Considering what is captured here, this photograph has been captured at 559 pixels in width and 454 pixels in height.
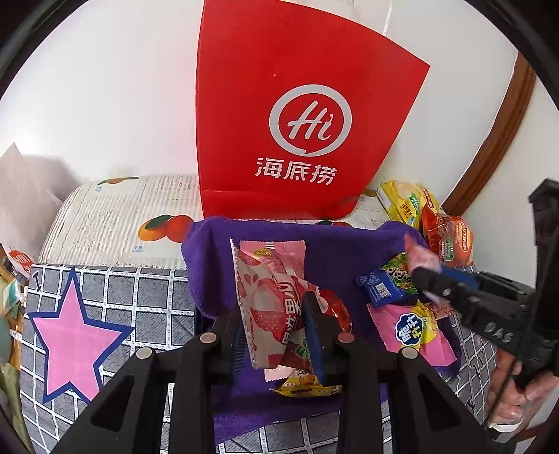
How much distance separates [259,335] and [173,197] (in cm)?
28.5

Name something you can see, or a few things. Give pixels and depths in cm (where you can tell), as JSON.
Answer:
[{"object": "pink packet", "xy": [417, 253], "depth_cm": 16.1}, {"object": "pink star", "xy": [73, 335]}, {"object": "purple cloth", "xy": [335, 251], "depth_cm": 28.1}, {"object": "red paper bag", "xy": [297, 115], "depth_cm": 17.9}]

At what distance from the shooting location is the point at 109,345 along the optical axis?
0.522 ft

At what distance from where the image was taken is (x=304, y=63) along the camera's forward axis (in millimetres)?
134

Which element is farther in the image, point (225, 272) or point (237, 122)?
point (225, 272)

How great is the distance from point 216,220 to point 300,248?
101mm

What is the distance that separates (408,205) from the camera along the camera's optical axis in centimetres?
33.6

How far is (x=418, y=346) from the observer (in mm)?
178

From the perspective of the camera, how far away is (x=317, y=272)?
0.26 meters

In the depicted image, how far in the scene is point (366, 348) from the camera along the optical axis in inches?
2.76

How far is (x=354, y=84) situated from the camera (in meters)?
0.15

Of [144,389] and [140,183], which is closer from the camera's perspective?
[144,389]

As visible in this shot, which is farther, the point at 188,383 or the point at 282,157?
the point at 282,157

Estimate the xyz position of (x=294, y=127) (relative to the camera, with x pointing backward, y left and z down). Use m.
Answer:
(-0.190, -0.019, -0.114)

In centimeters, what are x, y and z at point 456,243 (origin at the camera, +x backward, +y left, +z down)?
(-30.4, -34.9, 0.1)

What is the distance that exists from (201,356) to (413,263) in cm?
17.5

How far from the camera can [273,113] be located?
6.93 inches

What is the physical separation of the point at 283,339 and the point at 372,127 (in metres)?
0.22
